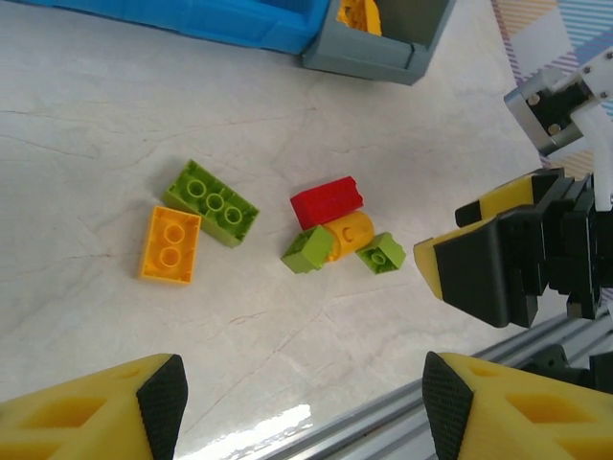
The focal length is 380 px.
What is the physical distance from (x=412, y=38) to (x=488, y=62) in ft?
0.954

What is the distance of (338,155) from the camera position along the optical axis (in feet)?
1.241

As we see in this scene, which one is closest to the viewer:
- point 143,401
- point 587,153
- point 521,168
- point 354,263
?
point 143,401

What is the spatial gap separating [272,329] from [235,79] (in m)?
0.218

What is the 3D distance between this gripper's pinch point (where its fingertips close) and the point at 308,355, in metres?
0.223

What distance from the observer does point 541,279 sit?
0.620 ft

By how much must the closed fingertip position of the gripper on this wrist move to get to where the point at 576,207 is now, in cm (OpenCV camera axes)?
(13.2, -4.7, 8.7)

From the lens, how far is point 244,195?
30.9 centimetres

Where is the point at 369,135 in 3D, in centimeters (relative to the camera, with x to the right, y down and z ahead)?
(7.5, -10.4, 41.1)

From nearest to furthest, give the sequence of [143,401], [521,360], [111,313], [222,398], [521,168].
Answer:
[143,401], [111,313], [222,398], [521,360], [521,168]

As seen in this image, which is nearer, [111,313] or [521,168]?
[111,313]

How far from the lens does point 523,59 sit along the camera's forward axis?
28.36 inches

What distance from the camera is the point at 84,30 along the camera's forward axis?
0.884ft

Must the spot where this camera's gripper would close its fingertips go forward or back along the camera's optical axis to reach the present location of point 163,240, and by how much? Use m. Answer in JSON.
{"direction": "forward", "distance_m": 0.152}

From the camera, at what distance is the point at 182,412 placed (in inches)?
3.62

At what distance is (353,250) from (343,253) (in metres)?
0.016

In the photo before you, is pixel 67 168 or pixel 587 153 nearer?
pixel 67 168

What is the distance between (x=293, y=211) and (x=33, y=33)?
224 millimetres

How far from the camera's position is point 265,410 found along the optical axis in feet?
0.901

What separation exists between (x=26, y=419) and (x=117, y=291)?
0.634 feet

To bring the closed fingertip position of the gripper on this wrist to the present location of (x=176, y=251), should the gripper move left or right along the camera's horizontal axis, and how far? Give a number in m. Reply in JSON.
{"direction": "left", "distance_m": 0.082}

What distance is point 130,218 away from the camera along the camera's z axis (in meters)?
0.256

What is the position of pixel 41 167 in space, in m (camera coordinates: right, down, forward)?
(-0.163, -0.040, 0.234)

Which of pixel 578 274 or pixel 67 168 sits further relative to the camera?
pixel 67 168

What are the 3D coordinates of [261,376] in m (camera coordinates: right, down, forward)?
(-0.030, 0.108, 0.279)

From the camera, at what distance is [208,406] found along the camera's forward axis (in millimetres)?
254

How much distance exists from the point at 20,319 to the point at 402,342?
30.6 centimetres
